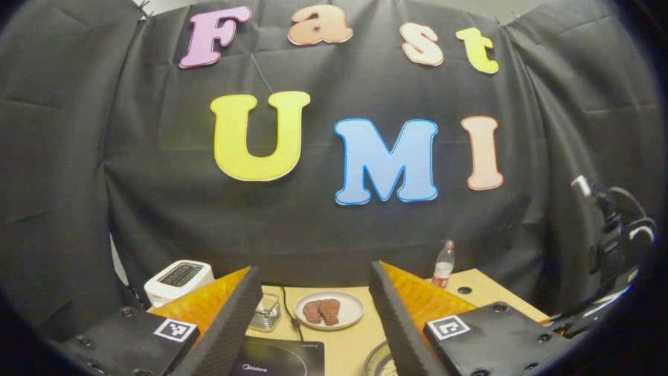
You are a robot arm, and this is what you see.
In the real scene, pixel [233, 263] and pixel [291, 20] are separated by 113.7 centimeters, point to point.
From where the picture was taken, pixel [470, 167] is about 84.5 centimeters away.
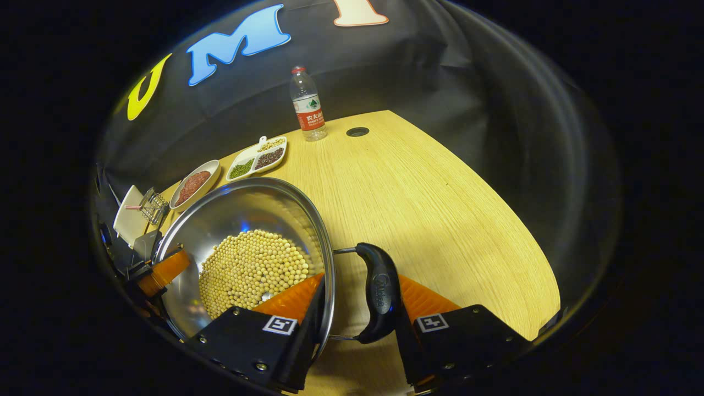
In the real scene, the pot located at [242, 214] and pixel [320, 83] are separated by 45.2 centimeters, point to point.
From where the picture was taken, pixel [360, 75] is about 39.4 centimeters away.
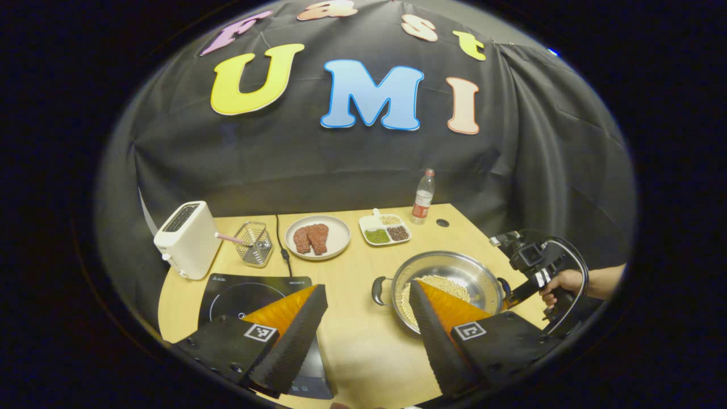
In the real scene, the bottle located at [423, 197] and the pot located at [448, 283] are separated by 35.7 centimeters, point to point.
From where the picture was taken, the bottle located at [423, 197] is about 64.3 centimeters away.
